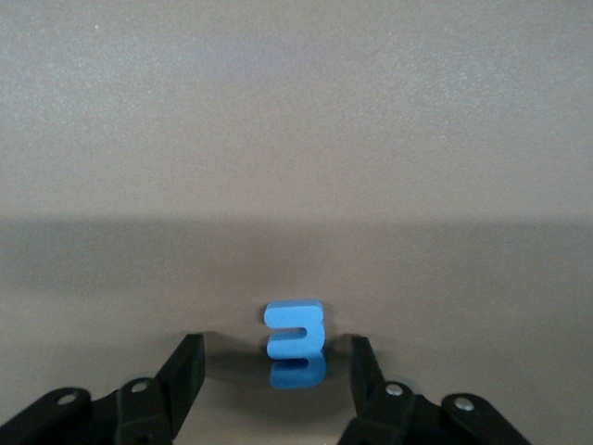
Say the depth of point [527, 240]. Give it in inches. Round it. Roughly 6 in.
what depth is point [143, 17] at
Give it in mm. The camera is 129 mm from point [143, 17].
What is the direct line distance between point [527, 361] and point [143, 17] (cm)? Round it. Roughly 21 cm.
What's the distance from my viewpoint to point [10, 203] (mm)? Depth: 142 mm.
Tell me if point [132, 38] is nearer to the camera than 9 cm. no
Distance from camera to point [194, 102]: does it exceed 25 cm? no
